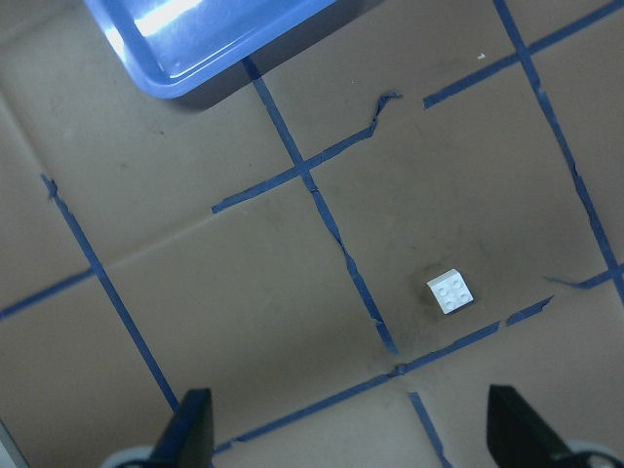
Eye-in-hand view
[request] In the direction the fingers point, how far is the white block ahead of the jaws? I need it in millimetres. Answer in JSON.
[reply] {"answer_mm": 285}
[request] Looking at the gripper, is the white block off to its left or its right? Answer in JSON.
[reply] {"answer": "right"}
